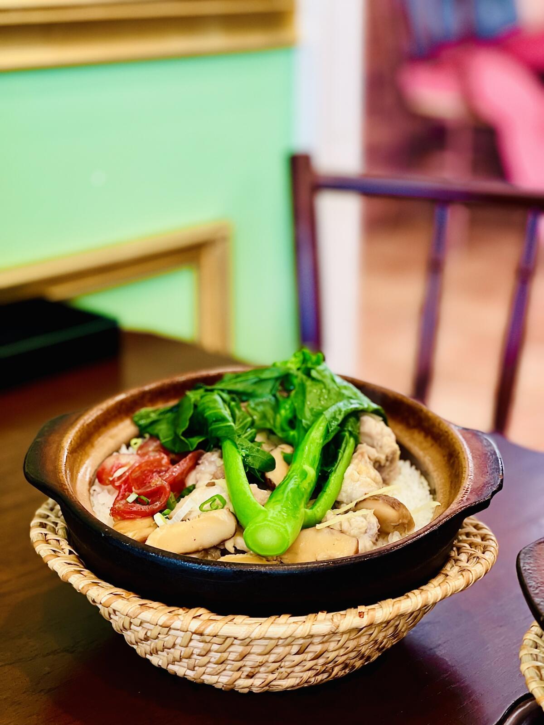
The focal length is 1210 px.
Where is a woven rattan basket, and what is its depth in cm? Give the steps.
Pixel: (263, 636)
Edge pixels: (41, 557), (484, 575)
Size in the image = √((484 − 41)² + (575 − 557)²) = 443 px
Actual size ≈ 19.3 cm
Depth = focal length × actual size / size in the image = 1210 × 19.3 / 443 = 52.7 cm
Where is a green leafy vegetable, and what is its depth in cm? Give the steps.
Pixel: (284, 415)
Edge pixels: (138, 426), (386, 420)
Size in the image = √((386 − 138)² + (426 − 420)²) = 248 px
Actual size ≈ 12.9 cm
Depth = focal length × actual size / size in the image = 1210 × 12.9 / 248 = 62.9 cm
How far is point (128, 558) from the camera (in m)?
0.526
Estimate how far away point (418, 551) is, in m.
0.528
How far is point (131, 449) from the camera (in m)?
0.648
